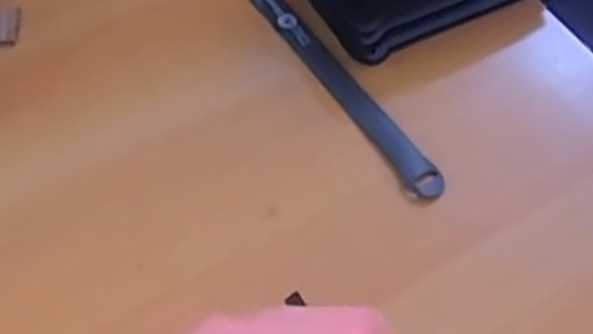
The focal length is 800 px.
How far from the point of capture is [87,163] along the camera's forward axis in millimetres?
480

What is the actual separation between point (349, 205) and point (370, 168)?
0.099 feet

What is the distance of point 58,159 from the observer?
47.9 cm

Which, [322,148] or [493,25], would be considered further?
[493,25]

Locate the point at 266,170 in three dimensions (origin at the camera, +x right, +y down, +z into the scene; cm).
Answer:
(-1.8, 0.2, 47.6)

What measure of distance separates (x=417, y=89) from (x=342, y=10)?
0.074 m

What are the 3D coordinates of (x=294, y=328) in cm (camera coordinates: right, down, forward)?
(-0.1, 5.0, 25.2)

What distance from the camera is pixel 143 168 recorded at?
0.478 meters

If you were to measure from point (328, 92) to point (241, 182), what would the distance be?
86 millimetres

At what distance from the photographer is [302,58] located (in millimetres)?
530

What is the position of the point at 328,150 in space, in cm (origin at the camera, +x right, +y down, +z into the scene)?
(1.9, -1.1, 48.5)

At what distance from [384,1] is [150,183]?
7.76 inches

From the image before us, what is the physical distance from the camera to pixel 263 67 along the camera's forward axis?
1.675ft

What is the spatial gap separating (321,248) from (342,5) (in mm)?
165

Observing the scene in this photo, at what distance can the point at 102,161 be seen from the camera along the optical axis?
1.575 ft

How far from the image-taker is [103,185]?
475 mm

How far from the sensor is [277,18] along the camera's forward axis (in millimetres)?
548

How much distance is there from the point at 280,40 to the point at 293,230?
0.452ft

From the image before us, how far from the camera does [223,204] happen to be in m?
0.471
